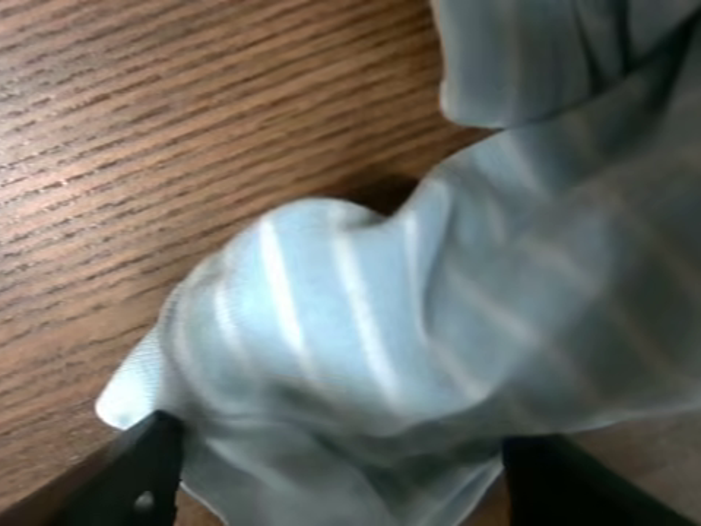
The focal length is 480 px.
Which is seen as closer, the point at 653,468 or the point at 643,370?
the point at 643,370

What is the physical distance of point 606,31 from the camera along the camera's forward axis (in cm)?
8.1

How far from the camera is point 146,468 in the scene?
7.8cm

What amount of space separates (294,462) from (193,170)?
2.27 inches

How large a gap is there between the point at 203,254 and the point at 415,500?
0.07 metres

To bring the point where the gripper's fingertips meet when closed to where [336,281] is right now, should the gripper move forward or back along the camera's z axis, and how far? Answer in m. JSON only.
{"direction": "back", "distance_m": 0.017}

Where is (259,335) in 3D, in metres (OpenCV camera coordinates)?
(-0.015, 0.012, 0.079)

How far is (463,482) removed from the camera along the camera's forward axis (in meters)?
0.10

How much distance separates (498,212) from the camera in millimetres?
82

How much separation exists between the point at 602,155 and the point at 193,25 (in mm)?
72

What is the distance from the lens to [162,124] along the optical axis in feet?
0.26

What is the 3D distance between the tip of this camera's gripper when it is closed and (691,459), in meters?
0.10

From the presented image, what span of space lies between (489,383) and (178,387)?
5.5cm

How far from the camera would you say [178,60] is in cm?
7.7

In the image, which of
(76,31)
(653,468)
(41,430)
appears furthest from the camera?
(653,468)

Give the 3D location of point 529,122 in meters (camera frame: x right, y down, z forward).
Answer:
(0.032, -0.025, 0.084)

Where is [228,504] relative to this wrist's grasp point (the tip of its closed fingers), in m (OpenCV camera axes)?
(-0.023, 0.016, 0.001)

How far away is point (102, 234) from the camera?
0.09 metres

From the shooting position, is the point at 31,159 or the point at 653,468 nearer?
the point at 31,159

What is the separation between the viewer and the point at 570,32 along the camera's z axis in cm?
8.0

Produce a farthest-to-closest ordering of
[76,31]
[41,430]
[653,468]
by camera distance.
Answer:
[653,468] → [41,430] → [76,31]

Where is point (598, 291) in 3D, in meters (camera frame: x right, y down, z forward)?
(0.042, 0.005, 0.081)

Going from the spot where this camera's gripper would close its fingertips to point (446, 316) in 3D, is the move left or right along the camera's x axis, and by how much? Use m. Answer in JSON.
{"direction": "right", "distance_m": 0.018}

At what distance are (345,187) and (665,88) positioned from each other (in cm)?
5.9

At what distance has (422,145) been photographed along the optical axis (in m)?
0.09

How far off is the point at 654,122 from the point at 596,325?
0.04 m
